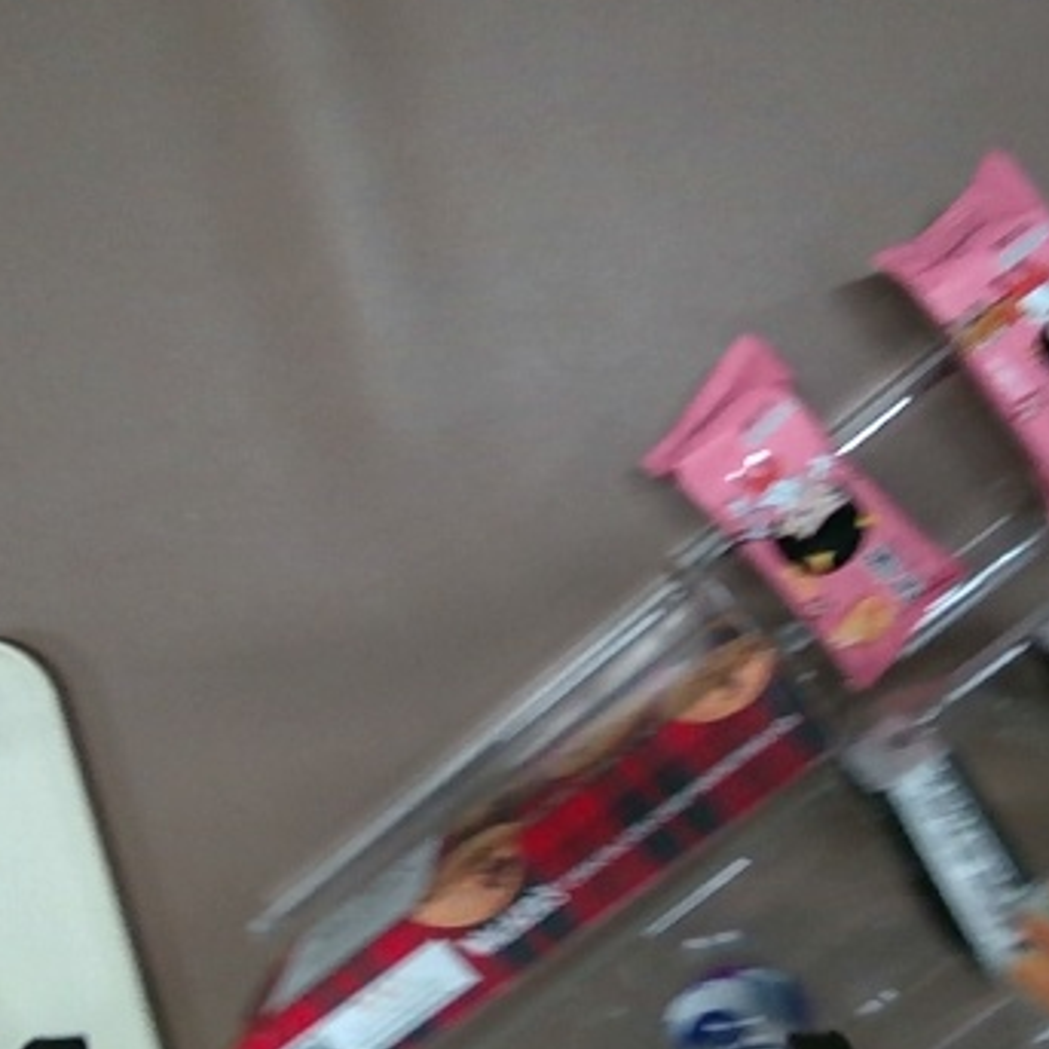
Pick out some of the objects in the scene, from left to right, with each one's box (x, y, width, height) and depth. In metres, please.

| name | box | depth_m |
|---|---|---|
| pink snack packet | [642, 336, 321, 352] | 0.416 |
| black small box | [844, 719, 190, 254] | 0.351 |

